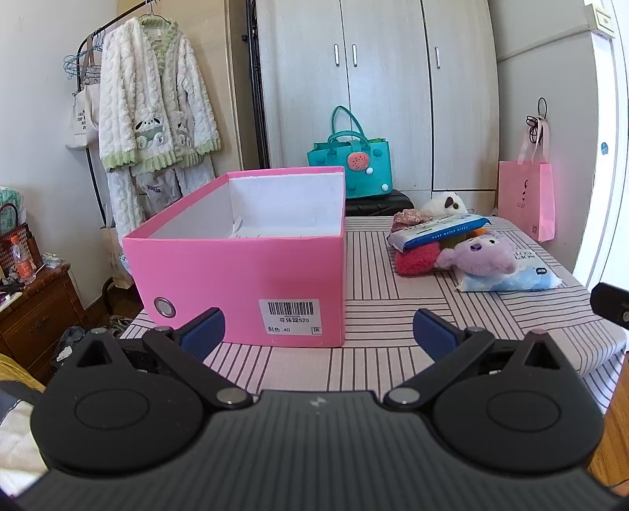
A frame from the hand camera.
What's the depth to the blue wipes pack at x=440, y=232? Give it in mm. Maybe 336 mm.
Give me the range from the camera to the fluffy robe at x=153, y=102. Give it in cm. The fluffy robe at x=153, y=102 sits about 86.8 cm away.
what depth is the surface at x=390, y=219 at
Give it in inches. Its depth is about 21.2 in.
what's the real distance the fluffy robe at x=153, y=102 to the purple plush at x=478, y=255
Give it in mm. It comes to 1105 mm.
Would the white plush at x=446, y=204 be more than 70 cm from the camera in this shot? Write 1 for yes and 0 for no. 0
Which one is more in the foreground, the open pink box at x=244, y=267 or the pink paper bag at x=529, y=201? The open pink box is closest.
